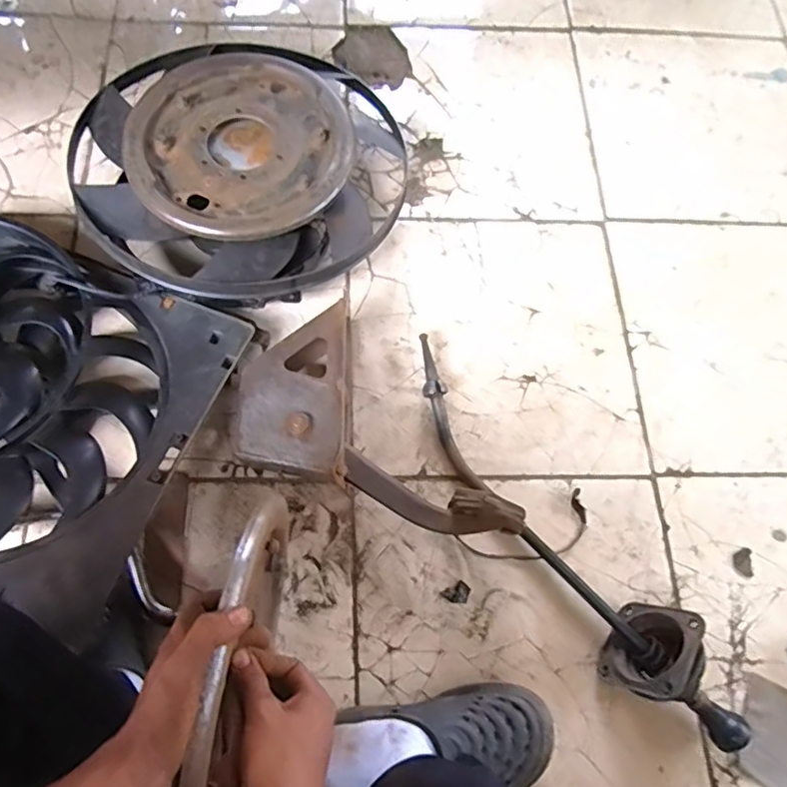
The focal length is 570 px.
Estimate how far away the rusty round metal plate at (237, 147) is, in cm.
78.1
